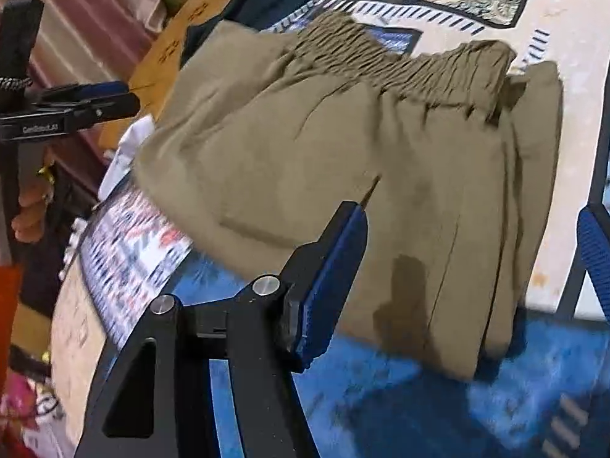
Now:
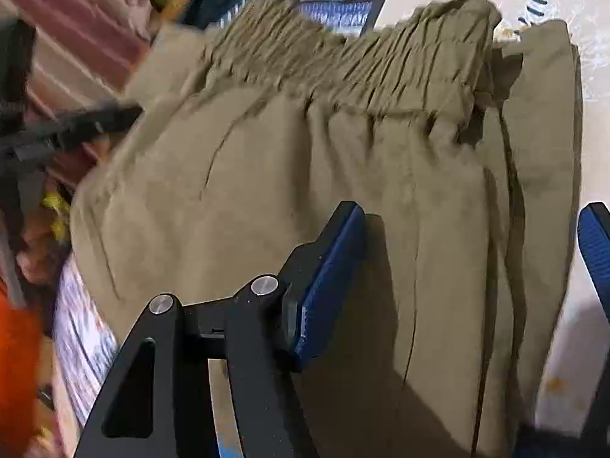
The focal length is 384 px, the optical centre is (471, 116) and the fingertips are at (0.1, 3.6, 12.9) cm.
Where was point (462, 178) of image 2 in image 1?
[489, 144]
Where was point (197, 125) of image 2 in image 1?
[288, 97]
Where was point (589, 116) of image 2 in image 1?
[567, 123]
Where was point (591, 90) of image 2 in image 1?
[569, 106]
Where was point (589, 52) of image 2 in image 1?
[570, 85]
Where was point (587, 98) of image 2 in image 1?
[566, 110]
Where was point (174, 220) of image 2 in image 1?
[269, 156]
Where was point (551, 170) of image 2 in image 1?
[540, 149]
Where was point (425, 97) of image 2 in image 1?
[467, 96]
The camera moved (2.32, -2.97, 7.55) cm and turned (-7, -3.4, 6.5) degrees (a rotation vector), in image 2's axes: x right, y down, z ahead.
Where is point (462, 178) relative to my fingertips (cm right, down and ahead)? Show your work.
Same point in image 1: (489, 144)
Lens distortion: small
Without the rotation = (489, 144) rotated by (7, 3.4, -6.5) degrees = (512, 94)
Shift in y = 94 − 178 = -84 px
Pixels from centre = 94 − 116 = -22 px
Depth = (focal length × move down − pixels from centre × move ahead) / shift = (384 × (-2.97) − (-22) × 7.55) / (-84) = (-1140.48 − (-166.1)) / (-84) = -974.38 / (-84) = 11.6 cm
Right of the camera = (x − centre x) × depth / focal length = (462 − 471) × 11.6 / 384 = -0.3 cm
Down from the camera = (y − centre y) × depth / focal length = (178 − 116) × 11.6 / 384 = 1.9 cm
Offset = (right, down, depth) − fingertips = (-0.3, 1.9, 11.6) − (0.1, 3.6, 12.9) = (-0.4, -1.7, -1.3) cm
Between the fingers? no
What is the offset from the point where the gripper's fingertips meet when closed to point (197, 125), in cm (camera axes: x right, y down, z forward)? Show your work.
Same point in image 1: (288, 97)
Lens distortion: too large to triangulate
Estimated depth ≈ 14.5 cm
Right of the camera ≈ -12.7 cm
Down from the camera ≈ 0.4 cm
Offset = (right, down, depth) − fingertips = (-12.7, 0.4, 14.5) − (0.1, 3.6, 12.9) = (-12.8, -3.2, 1.6) cm
Between the fingers? no
